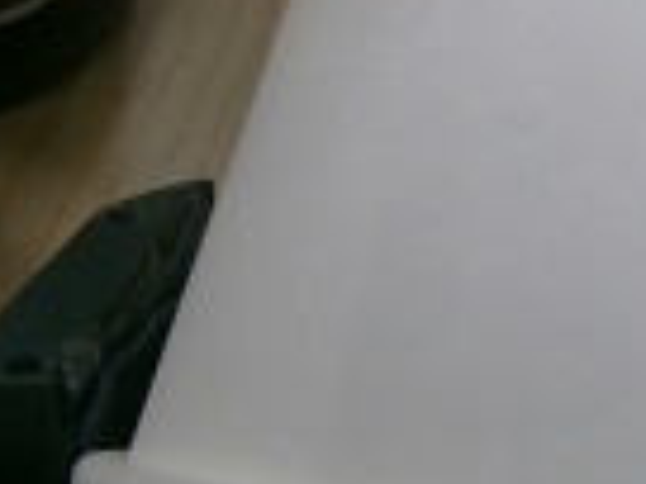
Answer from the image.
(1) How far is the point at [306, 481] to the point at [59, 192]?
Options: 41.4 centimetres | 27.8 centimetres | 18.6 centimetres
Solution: 18.6 centimetres
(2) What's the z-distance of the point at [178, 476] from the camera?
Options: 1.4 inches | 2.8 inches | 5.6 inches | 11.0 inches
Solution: 2.8 inches
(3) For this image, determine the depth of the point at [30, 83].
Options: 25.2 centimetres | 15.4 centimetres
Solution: 25.2 centimetres
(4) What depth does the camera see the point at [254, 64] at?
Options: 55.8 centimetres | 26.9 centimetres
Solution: 26.9 centimetres
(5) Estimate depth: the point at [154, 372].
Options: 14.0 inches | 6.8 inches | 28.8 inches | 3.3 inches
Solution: 3.3 inches
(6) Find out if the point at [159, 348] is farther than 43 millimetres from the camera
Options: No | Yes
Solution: Yes
